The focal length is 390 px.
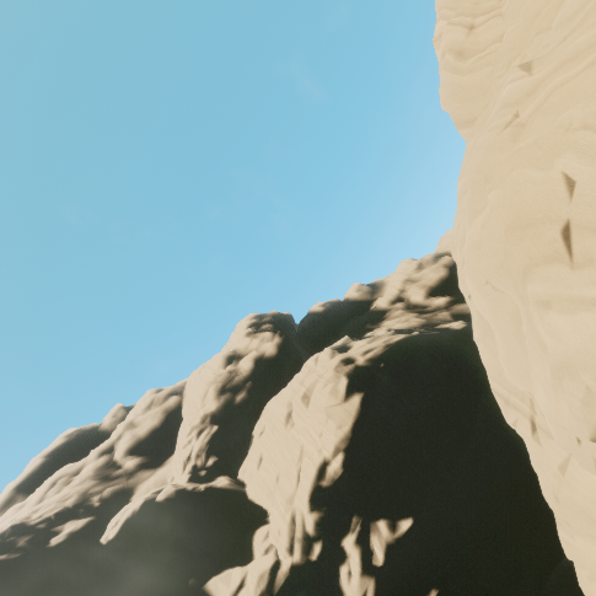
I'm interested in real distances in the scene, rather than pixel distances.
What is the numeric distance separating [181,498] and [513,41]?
208ft

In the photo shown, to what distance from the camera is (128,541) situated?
5684 centimetres

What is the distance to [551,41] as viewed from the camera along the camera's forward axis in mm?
12235

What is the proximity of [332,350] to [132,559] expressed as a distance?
3889 centimetres

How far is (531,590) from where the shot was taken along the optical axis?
37241mm

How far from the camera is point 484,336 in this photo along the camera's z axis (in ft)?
58.8

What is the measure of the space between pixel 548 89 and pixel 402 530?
42.7 m

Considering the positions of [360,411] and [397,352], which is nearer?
[360,411]

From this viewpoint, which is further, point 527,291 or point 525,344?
point 525,344

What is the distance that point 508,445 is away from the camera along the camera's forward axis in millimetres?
47675

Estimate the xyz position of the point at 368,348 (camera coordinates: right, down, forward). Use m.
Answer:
(10.01, 7.01, 55.94)

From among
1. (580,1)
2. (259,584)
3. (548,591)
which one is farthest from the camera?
(259,584)

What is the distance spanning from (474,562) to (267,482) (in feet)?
84.1

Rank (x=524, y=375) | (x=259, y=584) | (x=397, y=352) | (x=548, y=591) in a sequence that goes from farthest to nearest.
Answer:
(x=397, y=352)
(x=259, y=584)
(x=548, y=591)
(x=524, y=375)

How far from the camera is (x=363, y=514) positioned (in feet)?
144

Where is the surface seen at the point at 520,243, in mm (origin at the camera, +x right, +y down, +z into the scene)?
(6658, -1633, 11505)

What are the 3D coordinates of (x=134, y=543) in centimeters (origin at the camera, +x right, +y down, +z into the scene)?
(-2230, 3352, 5651)

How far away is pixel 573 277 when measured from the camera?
10.2m

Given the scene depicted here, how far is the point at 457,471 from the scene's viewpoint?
4584cm

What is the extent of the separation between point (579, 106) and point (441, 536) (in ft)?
142

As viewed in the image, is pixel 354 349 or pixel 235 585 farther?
pixel 354 349

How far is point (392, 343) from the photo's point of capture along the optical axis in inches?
2186

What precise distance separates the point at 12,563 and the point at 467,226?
239 feet
